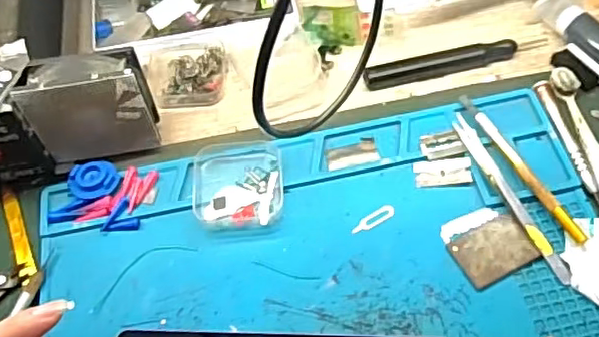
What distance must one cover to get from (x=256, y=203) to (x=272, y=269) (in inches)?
1.95

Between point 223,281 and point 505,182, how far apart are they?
7.99 inches

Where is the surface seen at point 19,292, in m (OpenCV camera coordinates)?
(-0.188, 0.083, 0.405)

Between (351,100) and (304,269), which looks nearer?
(304,269)

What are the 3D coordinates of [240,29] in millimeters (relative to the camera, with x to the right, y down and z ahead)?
(-49, -116, 507)

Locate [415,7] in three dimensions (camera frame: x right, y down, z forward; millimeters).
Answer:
(100, -139, 521)

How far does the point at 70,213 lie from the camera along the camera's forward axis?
432mm

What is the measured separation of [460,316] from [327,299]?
0.08 metres

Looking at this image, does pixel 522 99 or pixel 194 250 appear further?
pixel 522 99

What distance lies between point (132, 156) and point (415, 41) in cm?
24.8

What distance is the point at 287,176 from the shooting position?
0.43m

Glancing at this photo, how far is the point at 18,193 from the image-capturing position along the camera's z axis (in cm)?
44.6

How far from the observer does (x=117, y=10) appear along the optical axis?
0.54 metres

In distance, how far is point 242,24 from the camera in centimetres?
51.3

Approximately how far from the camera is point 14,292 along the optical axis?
1.331 feet

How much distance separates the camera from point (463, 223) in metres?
0.41

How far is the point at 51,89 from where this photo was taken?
1.279ft

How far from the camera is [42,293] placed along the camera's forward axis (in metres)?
0.40

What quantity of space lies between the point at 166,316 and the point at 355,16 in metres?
0.29

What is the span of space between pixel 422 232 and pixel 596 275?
111 millimetres

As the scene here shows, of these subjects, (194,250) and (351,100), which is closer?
(194,250)
